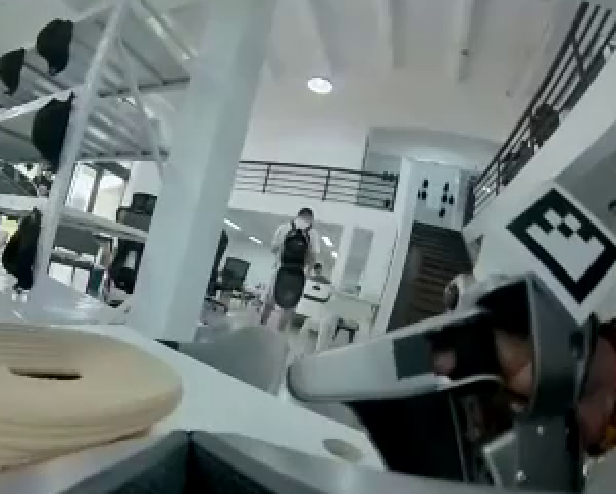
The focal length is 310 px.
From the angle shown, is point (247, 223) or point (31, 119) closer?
point (31, 119)

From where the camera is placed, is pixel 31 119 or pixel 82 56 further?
pixel 82 56

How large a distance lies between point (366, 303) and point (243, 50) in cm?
226.9

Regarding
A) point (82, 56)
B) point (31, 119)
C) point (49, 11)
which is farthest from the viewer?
point (49, 11)

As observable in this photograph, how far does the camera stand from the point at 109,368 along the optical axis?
186 millimetres

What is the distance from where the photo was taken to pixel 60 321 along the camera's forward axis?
0.86 m

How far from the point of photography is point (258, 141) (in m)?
7.06

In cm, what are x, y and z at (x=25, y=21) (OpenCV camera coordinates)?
(-243.7, -239.0, 180.8)

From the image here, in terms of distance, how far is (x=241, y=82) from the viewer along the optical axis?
4.289ft

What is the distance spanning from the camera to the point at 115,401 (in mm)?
148

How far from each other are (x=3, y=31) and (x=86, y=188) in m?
3.48

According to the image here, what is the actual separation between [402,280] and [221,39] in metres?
2.42

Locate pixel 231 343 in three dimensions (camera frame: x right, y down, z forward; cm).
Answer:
(-28.7, 38.7, 116.6)

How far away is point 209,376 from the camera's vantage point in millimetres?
488

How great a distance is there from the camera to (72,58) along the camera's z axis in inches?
43.92

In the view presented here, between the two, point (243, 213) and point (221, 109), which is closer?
point (221, 109)

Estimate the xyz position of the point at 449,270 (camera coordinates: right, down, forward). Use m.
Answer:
(2.174, 0.323, 4.926)

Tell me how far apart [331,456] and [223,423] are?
0.14 meters

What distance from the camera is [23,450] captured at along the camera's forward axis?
85 mm

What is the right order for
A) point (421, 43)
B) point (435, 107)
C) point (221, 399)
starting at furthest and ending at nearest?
point (435, 107), point (421, 43), point (221, 399)

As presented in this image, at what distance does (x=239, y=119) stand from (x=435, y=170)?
24.559 ft

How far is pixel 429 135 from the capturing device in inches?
268.16

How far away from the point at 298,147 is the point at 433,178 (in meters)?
3.40
